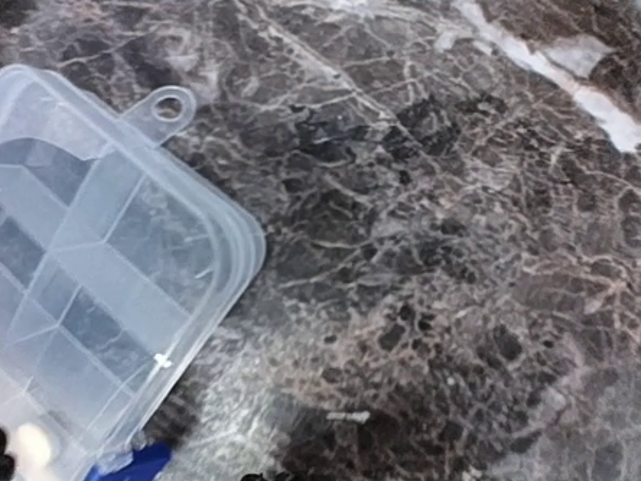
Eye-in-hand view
(1) I'd like the distance from the camera to pixel (539, 301). [metres] Digits only.
Solution: 0.088
(2) I'd like the distance from the camera to pixel (445, 28). [metres] Digits only.
Solution: 0.087
(3) I'd like the distance from the camera to pixel (197, 364). [metres] Digits only.
Solution: 0.100
(4) I'd like the distance from the camera to pixel (250, 132). [metres] Digits only.
Solution: 0.094
